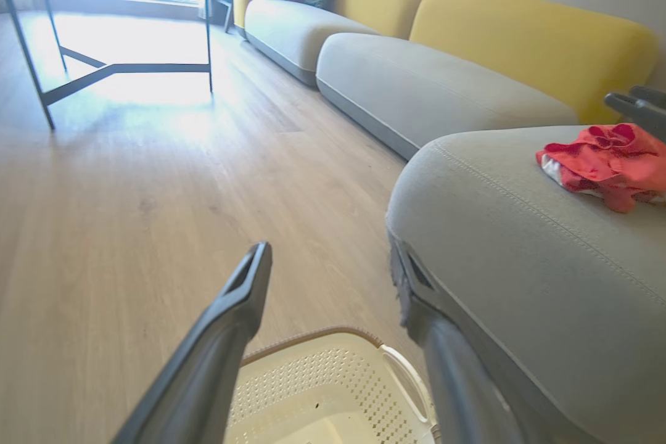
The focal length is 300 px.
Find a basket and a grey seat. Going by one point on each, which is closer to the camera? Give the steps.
Basket: pixel (330, 389), depth: about 49.8 cm
Grey seat: pixel (596, 288), depth: about 38.3 cm
Comparison: 38.3 < 49.8
Closer to the camera: grey seat
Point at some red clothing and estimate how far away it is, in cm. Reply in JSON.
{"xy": [618, 162], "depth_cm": 40.8}
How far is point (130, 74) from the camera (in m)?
1.464
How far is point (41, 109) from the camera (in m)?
1.074
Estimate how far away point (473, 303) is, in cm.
53.9
